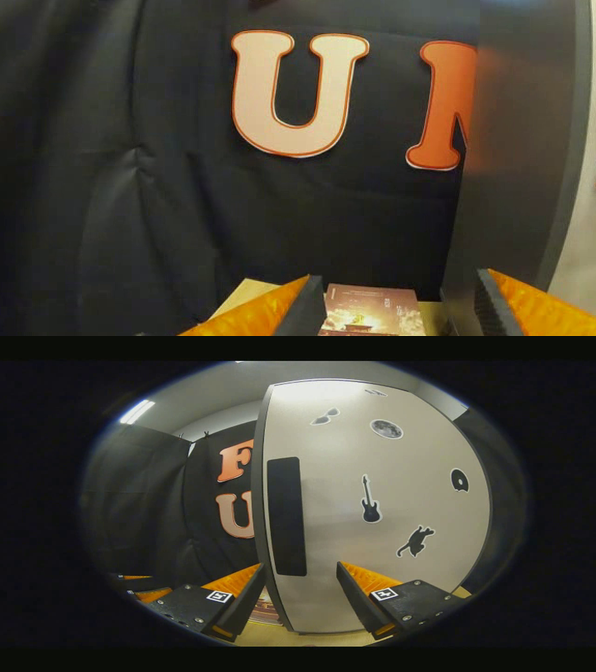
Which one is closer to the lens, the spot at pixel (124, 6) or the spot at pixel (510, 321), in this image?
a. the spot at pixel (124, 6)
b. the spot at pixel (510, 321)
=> b
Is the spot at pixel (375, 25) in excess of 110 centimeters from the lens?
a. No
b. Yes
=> a
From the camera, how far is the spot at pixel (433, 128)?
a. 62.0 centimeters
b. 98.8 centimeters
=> a
